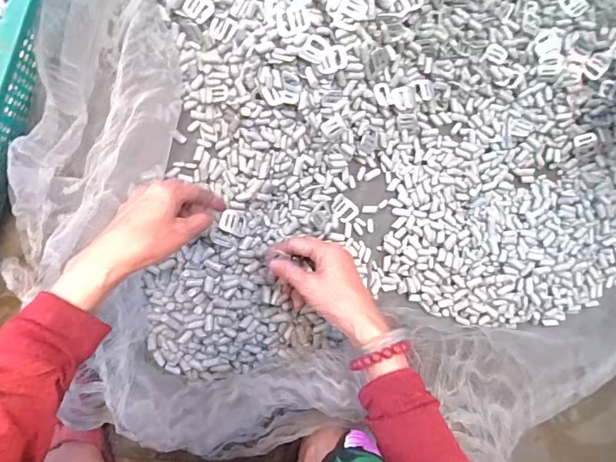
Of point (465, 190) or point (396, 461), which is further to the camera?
point (465, 190)

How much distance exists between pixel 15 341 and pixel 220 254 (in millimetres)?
220

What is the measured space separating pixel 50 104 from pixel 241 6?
217mm

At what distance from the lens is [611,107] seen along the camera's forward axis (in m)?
0.549

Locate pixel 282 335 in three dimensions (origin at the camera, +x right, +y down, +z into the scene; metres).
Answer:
(-0.030, 0.119, 0.490)

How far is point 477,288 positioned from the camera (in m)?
0.537

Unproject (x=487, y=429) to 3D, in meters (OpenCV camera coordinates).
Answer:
(0.206, 0.228, 0.492)

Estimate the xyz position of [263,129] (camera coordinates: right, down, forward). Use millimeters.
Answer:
(-53, -121, 511)

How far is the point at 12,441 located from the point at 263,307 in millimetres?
256

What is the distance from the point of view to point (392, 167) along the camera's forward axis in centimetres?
54.3

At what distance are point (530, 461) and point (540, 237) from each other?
30.8 cm

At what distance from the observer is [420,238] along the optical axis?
21.41 inches

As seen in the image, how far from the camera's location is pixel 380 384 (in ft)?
1.193

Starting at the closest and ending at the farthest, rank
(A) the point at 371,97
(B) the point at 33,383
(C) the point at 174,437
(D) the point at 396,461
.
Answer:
1. (B) the point at 33,383
2. (D) the point at 396,461
3. (C) the point at 174,437
4. (A) the point at 371,97

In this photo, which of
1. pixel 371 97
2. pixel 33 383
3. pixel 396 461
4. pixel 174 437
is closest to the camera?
pixel 33 383

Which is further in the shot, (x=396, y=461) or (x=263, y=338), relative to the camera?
(x=263, y=338)

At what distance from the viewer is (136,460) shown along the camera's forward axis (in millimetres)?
509

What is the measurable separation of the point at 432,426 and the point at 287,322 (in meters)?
0.196

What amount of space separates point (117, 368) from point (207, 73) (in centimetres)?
32.9

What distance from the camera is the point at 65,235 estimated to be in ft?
1.305

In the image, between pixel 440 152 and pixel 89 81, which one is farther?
pixel 440 152

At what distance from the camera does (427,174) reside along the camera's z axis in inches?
21.50

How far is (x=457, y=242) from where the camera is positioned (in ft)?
1.767
